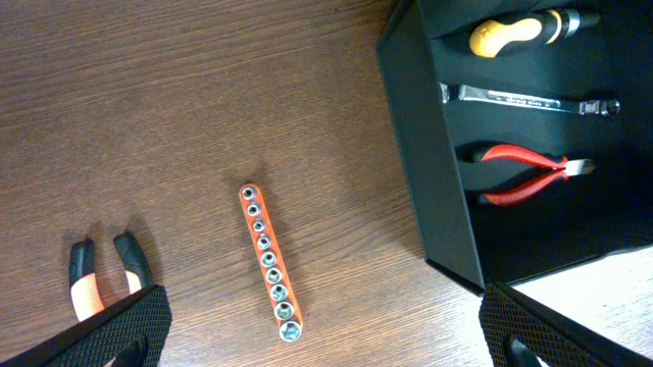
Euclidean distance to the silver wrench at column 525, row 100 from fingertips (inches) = 10.3
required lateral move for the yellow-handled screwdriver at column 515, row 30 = right
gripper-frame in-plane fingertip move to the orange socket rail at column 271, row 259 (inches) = left 1.6, then down 3.4
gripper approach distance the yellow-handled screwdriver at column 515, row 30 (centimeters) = 20.0
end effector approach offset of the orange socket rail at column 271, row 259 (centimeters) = 12.5
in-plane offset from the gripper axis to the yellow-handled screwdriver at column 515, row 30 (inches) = right 5.5, then up 2.7
